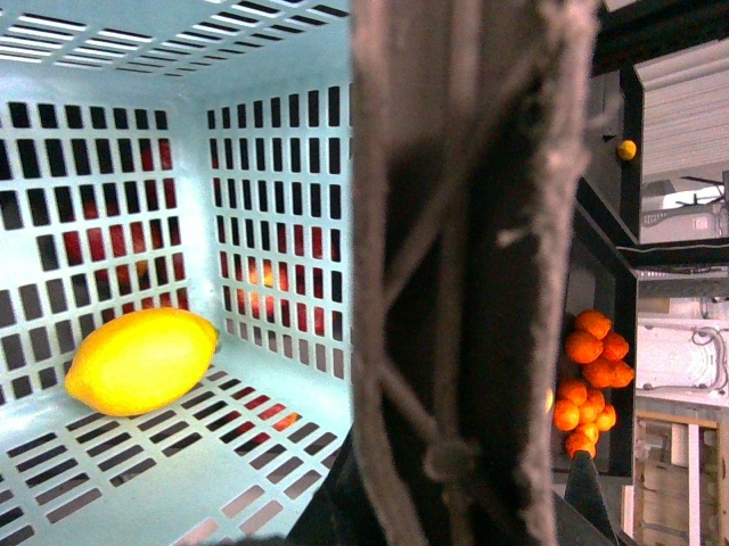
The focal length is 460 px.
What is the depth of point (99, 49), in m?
0.206
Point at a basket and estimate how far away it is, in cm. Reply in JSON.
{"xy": [175, 131], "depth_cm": 30.2}
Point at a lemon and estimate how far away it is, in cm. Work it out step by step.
Pixel: (138, 363)
Endpoints: (120, 318), (164, 405)
Size in pixels = sqrt((164 - 120)^2 + (405 - 318)^2) = 97 px
True size: about 6.0 cm
Distance from the camera = focal length * true size / size in pixels = 460 * 6.0 / 97 = 28.5 cm
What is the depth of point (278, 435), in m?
0.272
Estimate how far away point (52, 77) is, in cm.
24.1
